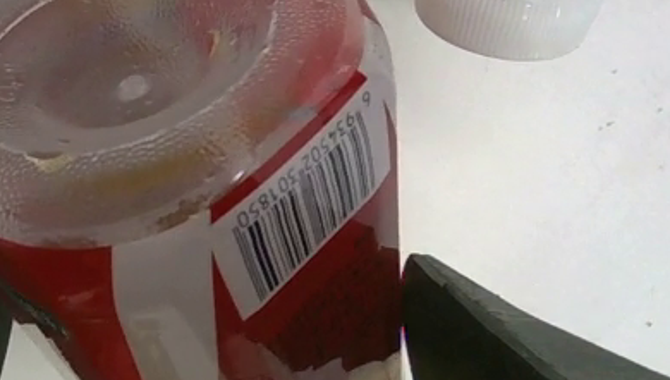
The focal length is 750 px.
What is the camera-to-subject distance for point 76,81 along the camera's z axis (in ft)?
0.360

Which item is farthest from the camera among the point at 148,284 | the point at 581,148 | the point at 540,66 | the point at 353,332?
the point at 581,148

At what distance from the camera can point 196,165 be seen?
8.8 cm

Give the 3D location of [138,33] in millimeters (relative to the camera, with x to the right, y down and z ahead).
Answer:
(-32, -25, 116)

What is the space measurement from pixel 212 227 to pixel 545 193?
0.553 ft

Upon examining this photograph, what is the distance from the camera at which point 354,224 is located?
10.7cm

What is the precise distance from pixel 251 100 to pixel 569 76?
0.138m

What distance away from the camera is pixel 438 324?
12.4 centimetres

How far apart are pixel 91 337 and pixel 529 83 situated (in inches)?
5.74

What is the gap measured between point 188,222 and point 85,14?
5.5cm

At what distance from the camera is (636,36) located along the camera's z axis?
21.0 cm

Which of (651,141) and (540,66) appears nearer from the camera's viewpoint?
(540,66)

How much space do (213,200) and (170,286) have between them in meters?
0.013

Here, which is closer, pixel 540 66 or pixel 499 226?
pixel 540 66

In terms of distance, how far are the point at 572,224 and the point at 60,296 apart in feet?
0.648

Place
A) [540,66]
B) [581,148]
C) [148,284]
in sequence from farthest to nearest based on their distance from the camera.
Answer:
[581,148] → [540,66] → [148,284]

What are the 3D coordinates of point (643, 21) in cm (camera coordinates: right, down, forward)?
(7.9, -4.4, 20.8)

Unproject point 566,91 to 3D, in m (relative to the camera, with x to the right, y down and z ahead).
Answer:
(0.061, -0.027, 0.213)

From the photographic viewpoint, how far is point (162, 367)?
0.320 feet

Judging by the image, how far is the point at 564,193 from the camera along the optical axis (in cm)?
24.1

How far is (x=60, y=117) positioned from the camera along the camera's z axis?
10.2cm

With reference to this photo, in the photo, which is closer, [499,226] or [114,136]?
[114,136]

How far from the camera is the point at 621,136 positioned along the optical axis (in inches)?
9.26
